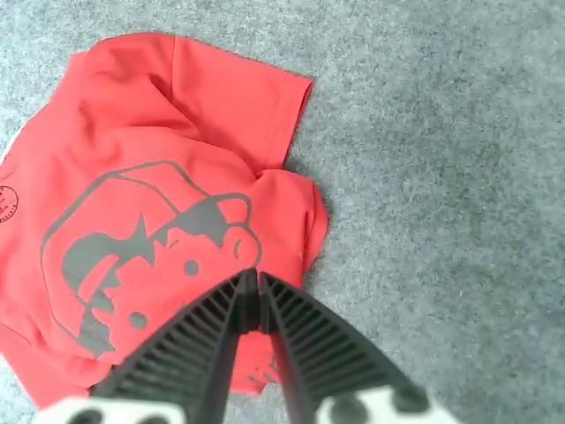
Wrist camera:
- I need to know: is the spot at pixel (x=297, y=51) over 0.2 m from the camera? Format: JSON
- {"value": true}
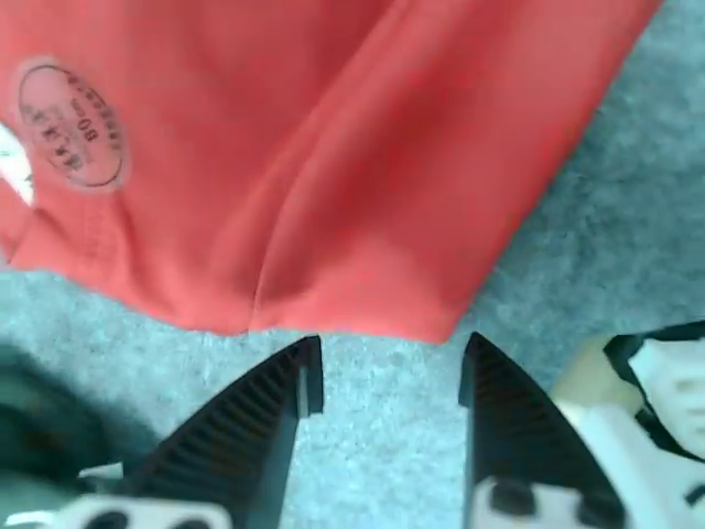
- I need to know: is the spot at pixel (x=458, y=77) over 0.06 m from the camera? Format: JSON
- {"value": true}
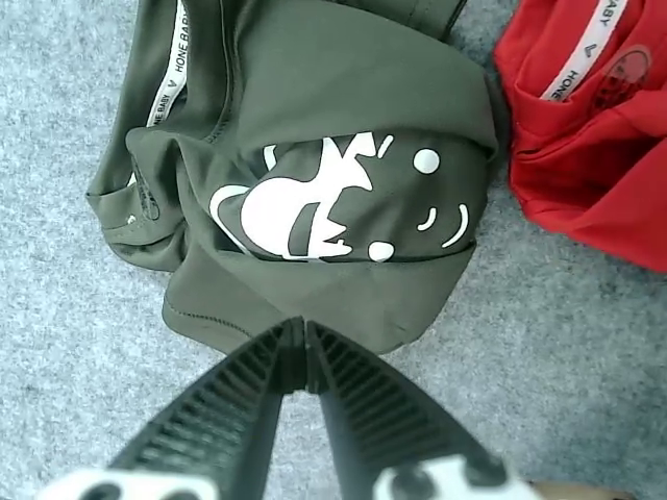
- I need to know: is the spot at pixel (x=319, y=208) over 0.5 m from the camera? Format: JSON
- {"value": false}
